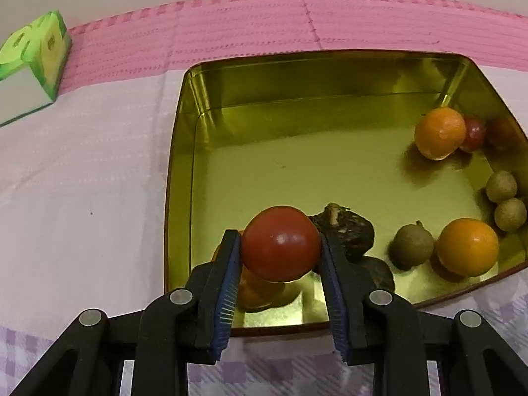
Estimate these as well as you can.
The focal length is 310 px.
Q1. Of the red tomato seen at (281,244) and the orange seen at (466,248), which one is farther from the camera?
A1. the orange

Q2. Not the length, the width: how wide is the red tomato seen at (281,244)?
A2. 0.030 metres

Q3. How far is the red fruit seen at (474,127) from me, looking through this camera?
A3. 0.200 metres

